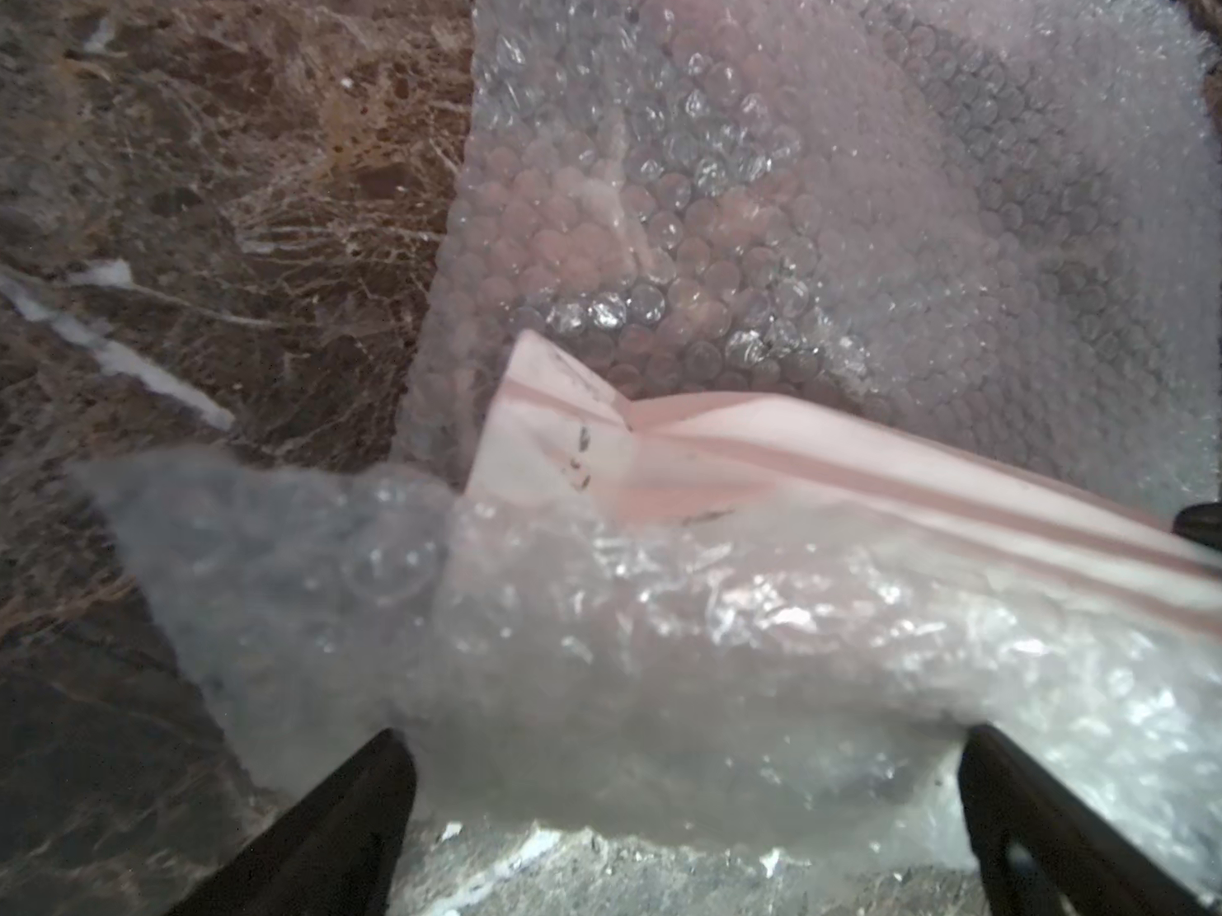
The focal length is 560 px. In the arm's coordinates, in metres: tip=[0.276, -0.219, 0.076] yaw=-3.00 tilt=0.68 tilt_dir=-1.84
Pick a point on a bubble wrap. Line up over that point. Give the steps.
Bubble wrap: at (864, 185)
Spot straight below the gripper: (616, 672)
Gap right in the image ≈ 0.082 m
Gap up in the image ≈ 0.145 m
Image right, in the arm's axes = (cos(yaw), sin(yaw)) = (cos(-3.00), sin(-3.00)) = (-0.990, -0.141)
Image up, in the arm's axes = (-sin(yaw), cos(yaw)) = (0.141, -0.990)
Move = gap right × image right + gap up × image up = 0.082 × (-0.990, -0.141) + 0.145 × (0.141, -0.990) = (-0.061, -0.155) m
Target = tip + move = (0.276, -0.219) + (-0.061, -0.155) = (0.215, -0.374) m
Distance to move = √((-0.061)² + (-0.155)²) = 0.167 m
Already lined up (within 0.02 m)? 0.167 ≥ 0.02, so no
